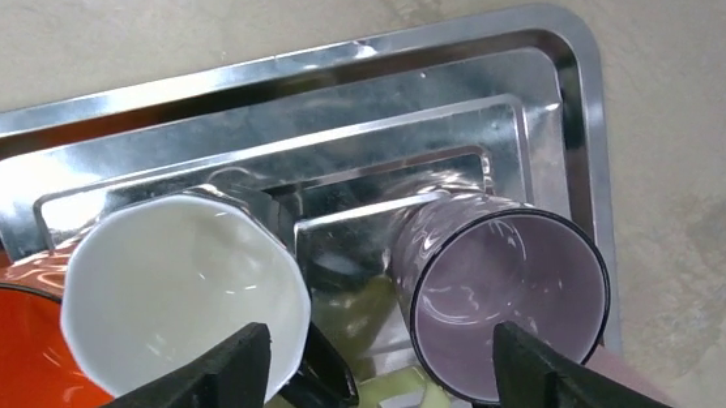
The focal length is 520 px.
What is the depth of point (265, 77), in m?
0.255
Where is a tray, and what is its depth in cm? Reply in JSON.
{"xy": [359, 129], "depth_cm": 27.6}
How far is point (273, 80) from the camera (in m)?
0.257
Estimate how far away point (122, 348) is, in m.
0.185
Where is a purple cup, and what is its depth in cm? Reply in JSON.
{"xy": [478, 260], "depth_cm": 29.6}
